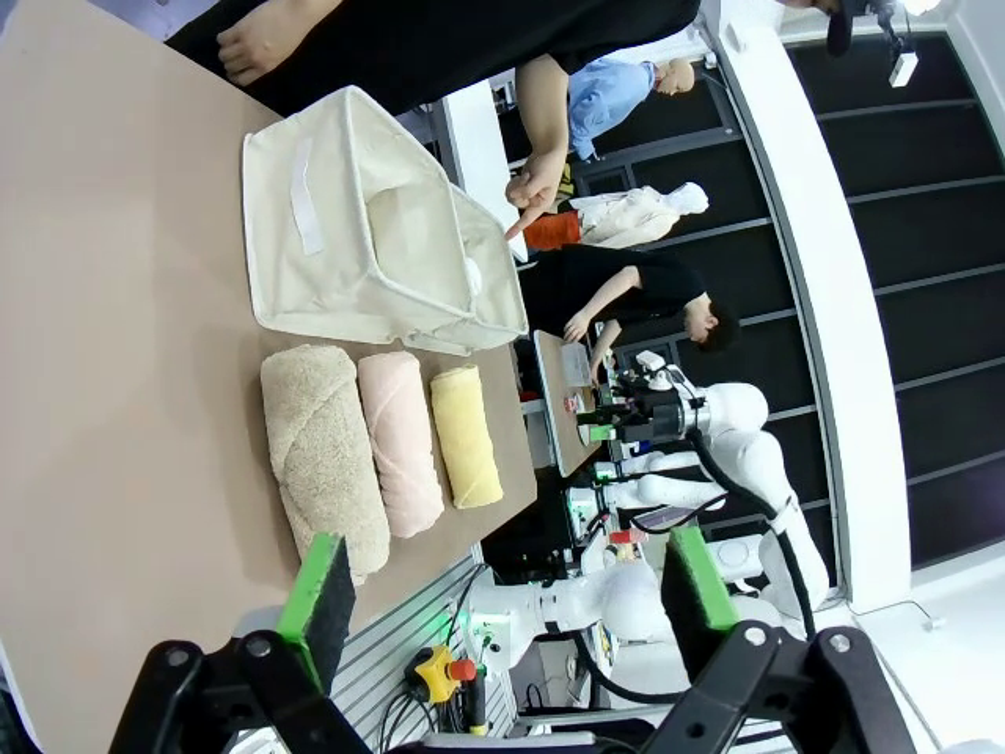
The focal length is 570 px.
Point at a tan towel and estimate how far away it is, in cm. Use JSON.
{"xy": [322, 456], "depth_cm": 46.5}
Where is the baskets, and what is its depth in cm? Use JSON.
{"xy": [361, 236], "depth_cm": 47.4}
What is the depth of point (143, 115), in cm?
38.5
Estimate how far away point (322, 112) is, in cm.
50.0
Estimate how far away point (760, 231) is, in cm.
390.0
